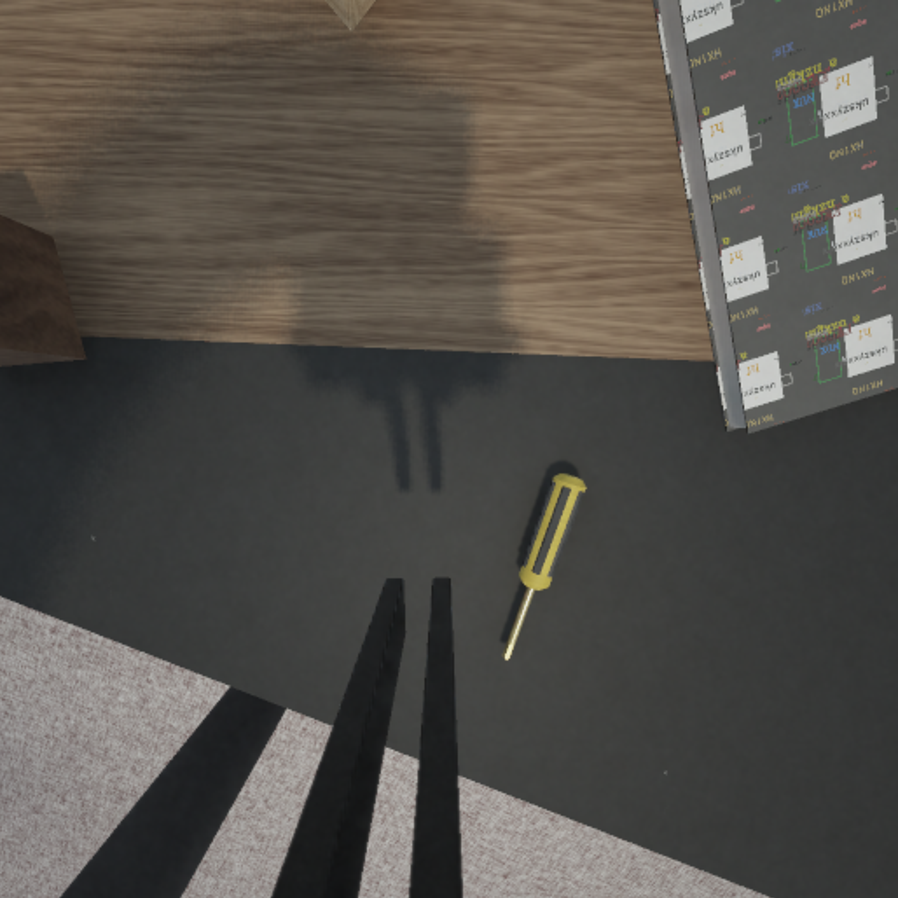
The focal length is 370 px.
To line the tool tip up with the book, do you move up or down in the image?
Answer: Up.
vertical gripper-frame offset to the screwdriver, in centimeters?
Answer: Up by 0.3 cm.
From the tips of the fingers, how far is it to the spot at (x=862, y=147), in centimeters?
Answer: Approx. 26.0 cm.
